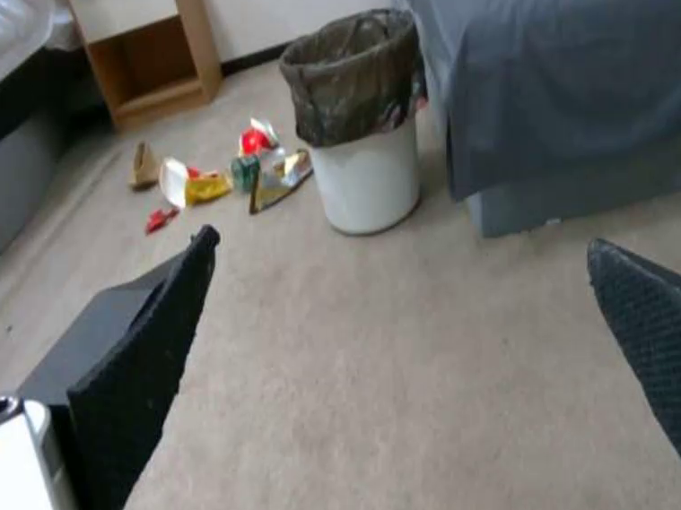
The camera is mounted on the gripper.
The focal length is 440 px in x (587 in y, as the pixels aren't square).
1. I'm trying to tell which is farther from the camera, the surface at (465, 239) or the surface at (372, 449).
surface at (465, 239)
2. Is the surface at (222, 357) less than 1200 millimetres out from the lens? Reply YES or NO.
YES.
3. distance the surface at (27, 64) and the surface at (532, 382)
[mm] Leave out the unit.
1657
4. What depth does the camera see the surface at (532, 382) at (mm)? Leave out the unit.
518
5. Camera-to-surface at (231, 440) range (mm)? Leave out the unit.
591
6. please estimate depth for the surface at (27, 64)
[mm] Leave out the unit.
1459
